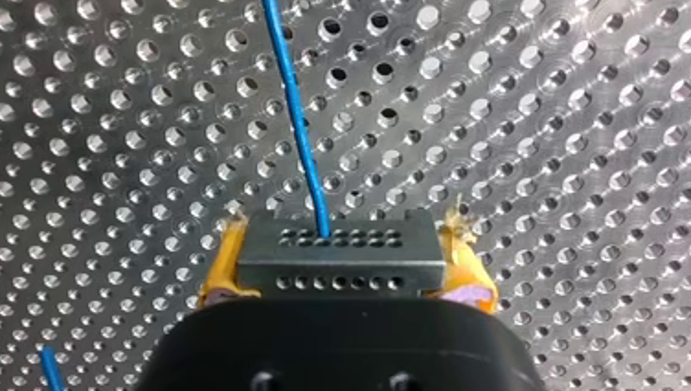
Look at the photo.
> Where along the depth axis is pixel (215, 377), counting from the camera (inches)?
About 3 inches.
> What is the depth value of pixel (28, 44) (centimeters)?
About 25 centimeters.
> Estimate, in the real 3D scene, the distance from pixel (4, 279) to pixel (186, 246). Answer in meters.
About 0.12 meters.
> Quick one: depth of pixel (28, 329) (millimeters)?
About 333 millimeters.
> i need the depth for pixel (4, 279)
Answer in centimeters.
About 32 centimeters.
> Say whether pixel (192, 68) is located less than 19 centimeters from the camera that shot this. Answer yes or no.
No.
